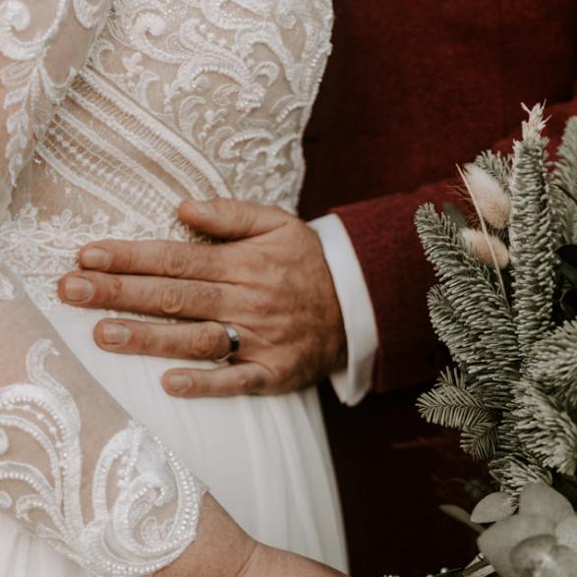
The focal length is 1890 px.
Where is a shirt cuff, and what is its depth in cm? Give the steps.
Location: (351, 311)
Opposite edges: (335, 213), (362, 399)
Span in pixels = √((362 - 335)² + (399 - 213)²) = 188 px
Physical span ≈ 11.4 cm
Depth = focal length × physical span / span in pixels = 1890 × 11.4 / 188 = 114.6 cm
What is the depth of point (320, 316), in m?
1.131
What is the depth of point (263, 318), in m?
1.086
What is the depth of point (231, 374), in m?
1.060
